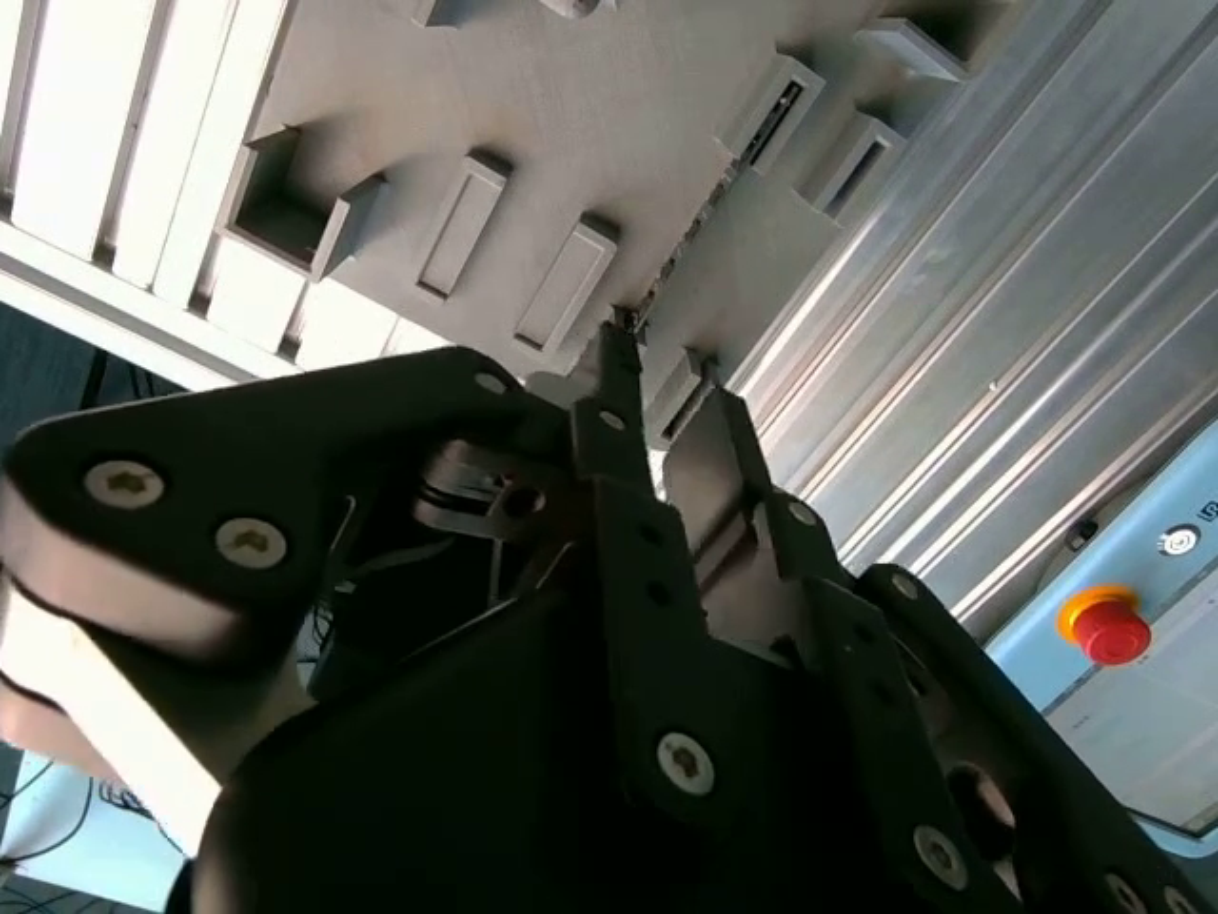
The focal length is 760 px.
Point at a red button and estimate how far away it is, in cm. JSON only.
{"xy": [1104, 625], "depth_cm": 33.7}
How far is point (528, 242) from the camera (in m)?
0.30
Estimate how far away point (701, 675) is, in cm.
7.9
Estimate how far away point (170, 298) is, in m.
0.32
